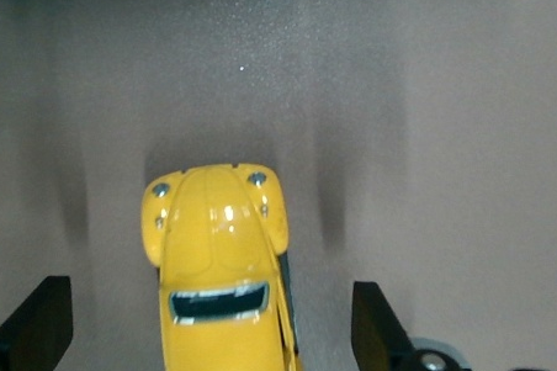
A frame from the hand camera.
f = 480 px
Please find the distance between the yellow beetle car @ <221, 302> and the gripper's fingertips.
[a] 2 centimetres
[b] 3 centimetres
Answer:
b
